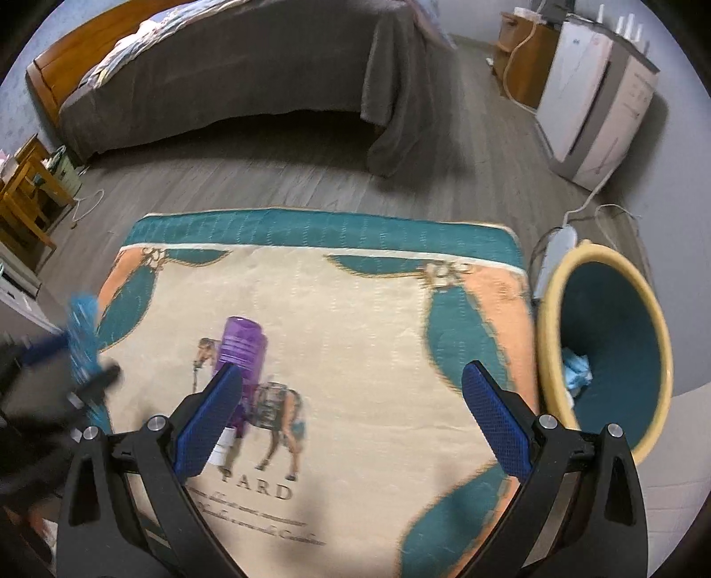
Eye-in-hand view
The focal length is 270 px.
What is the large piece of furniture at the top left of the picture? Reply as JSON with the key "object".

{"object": "bed"}

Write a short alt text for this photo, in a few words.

Robot gripper view of a bedroom

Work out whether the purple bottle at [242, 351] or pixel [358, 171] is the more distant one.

Pixel [358, 171]

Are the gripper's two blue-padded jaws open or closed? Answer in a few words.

Open, spread apart

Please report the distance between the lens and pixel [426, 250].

Around 0.247 m

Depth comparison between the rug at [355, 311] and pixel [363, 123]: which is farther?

Pixel [363, 123]

